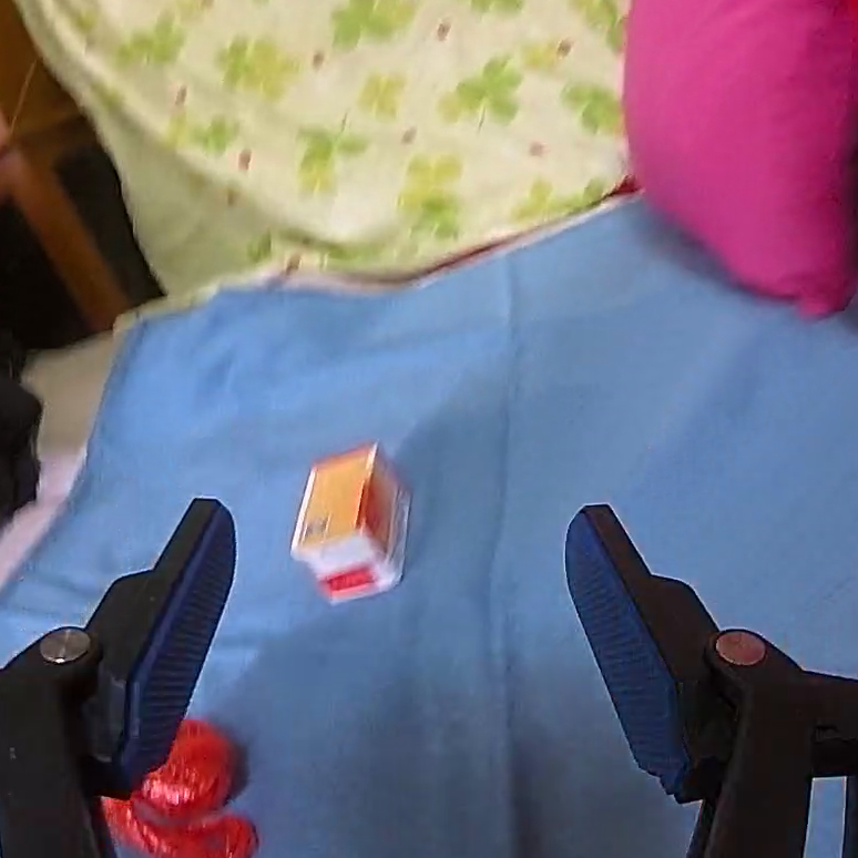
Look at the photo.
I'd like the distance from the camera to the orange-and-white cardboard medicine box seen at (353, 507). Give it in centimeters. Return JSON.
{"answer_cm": 37.0}
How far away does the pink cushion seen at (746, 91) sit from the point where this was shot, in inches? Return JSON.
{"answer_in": 15.7}
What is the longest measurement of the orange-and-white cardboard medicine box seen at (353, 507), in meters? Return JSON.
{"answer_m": 0.093}
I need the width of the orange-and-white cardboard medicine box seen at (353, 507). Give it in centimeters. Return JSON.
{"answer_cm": 6.4}
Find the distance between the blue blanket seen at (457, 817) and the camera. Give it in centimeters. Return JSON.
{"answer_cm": 22.9}
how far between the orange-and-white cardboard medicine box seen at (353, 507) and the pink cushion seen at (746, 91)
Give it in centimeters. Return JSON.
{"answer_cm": 37.1}
